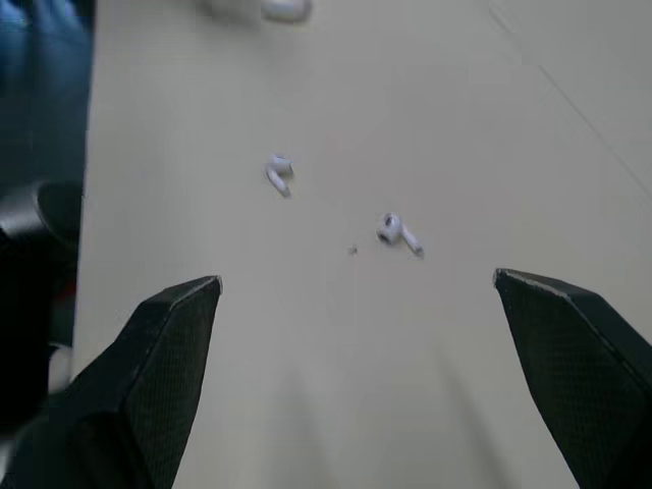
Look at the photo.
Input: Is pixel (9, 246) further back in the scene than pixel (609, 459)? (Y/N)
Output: Y
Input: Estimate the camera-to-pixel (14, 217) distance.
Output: 37.7 cm
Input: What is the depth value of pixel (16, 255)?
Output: 36.5 cm
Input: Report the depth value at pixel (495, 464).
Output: 16.6 cm
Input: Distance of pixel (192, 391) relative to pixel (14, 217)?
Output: 40.6 cm
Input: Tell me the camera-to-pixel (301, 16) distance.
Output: 36.8 cm
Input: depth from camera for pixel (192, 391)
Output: 8.1 cm
